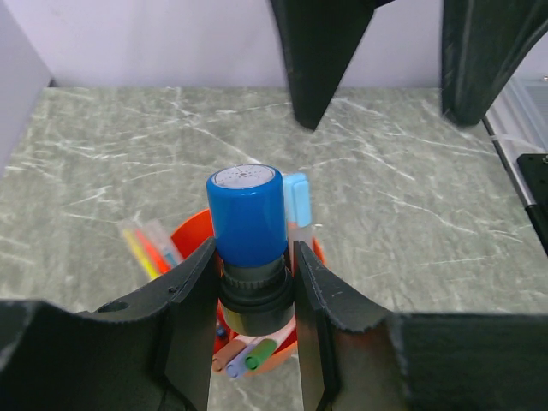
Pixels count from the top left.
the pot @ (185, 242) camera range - 32.6 cm
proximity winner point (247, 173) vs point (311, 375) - point (311, 375)
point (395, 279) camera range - 38.8 cm
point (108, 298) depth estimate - 36.9 cm
